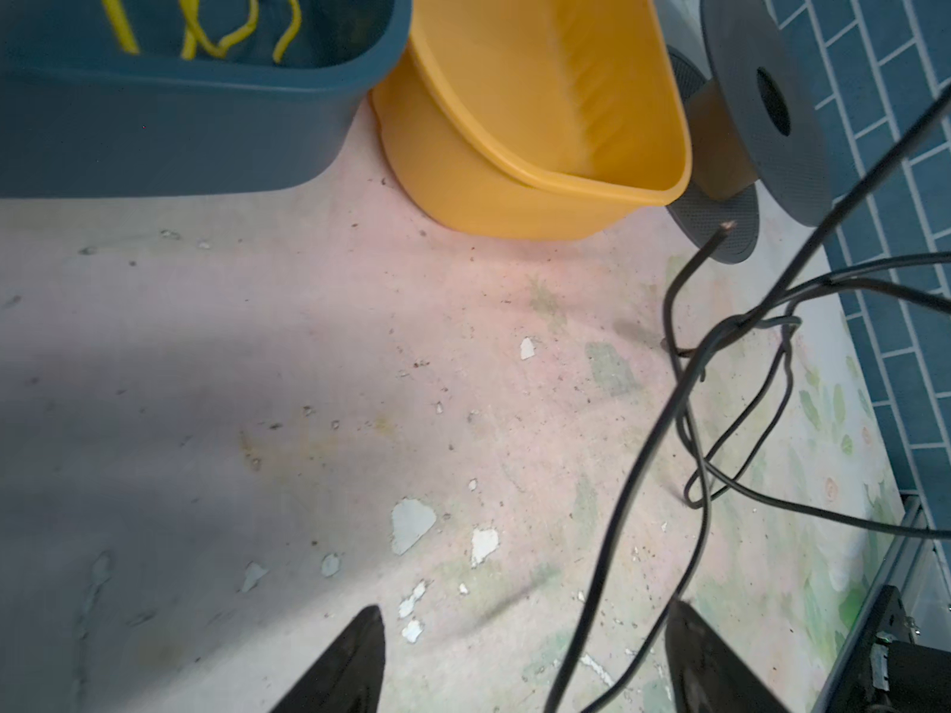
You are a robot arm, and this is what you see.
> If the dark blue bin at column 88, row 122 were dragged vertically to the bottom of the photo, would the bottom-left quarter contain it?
yes
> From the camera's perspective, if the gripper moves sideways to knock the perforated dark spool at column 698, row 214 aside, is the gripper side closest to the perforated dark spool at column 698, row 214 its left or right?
right
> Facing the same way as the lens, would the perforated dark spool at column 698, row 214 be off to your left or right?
right
